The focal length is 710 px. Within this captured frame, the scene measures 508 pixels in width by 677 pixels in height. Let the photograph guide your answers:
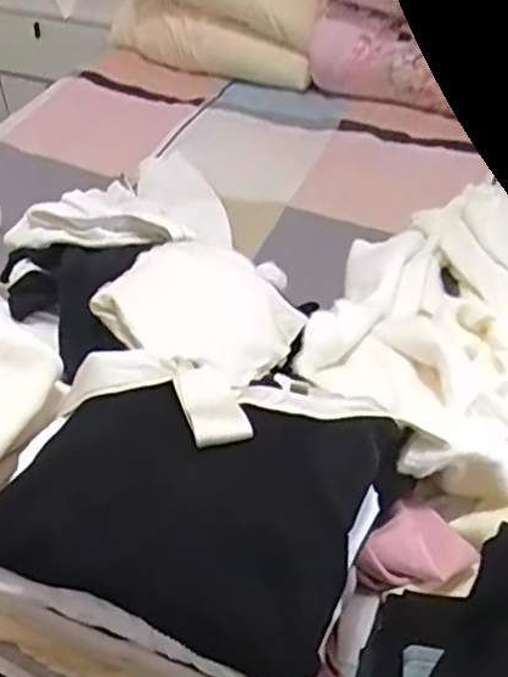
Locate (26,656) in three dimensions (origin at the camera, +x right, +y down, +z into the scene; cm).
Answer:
(-18.3, 25.7, 53.0)

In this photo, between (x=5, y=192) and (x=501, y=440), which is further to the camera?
(x=5, y=192)

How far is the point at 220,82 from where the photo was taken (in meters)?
1.732

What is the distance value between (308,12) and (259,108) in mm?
205

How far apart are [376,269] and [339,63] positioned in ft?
2.261

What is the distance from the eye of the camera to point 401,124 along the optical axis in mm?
1654

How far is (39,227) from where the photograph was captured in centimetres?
92.2

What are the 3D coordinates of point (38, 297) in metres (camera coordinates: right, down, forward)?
(-0.265, -0.050, 0.857)

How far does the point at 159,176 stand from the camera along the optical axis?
4.370ft

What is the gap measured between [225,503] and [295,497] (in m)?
0.051

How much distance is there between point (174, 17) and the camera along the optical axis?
1.695 metres

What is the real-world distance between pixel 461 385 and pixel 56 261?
0.499 meters

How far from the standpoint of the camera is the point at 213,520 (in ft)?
1.627

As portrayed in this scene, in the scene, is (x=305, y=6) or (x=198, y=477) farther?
(x=305, y=6)

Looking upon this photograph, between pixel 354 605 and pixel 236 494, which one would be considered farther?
pixel 354 605

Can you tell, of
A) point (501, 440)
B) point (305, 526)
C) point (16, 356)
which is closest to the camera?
point (305, 526)

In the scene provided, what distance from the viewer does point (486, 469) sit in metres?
0.773

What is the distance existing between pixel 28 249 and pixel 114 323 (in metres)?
0.234

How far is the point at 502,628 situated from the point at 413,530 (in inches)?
9.32

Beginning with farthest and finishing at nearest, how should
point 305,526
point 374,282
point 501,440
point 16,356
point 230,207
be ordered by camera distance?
point 230,207, point 374,282, point 501,440, point 16,356, point 305,526

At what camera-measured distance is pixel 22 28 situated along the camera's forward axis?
2.107 m

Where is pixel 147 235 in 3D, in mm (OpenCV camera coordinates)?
(-142, -133, 945)

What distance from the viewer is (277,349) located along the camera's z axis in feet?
2.802
